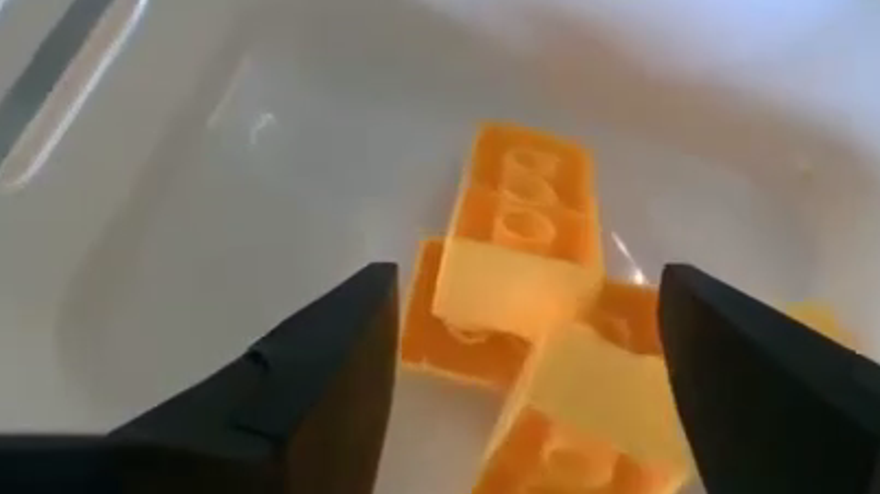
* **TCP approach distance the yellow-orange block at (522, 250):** 3.6 cm.
